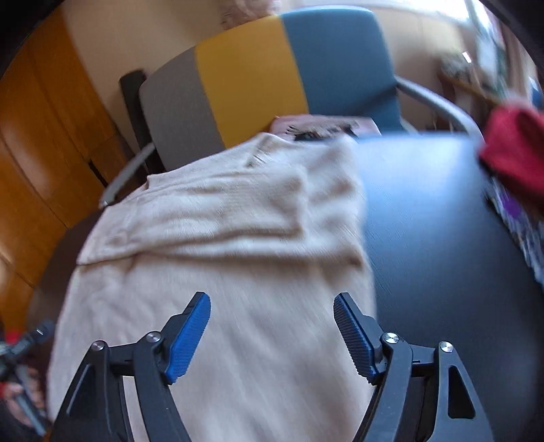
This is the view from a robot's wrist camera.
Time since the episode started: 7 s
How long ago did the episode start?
The episode started 7 seconds ago.
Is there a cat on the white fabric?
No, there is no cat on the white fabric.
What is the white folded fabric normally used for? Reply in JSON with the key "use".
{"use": "covering a bed or mattress"}
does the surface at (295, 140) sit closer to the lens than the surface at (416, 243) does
no
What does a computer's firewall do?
Blocks unwanted network traffic
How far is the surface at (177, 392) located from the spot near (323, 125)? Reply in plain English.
roughly 80.7 cm
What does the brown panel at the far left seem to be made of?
Wood
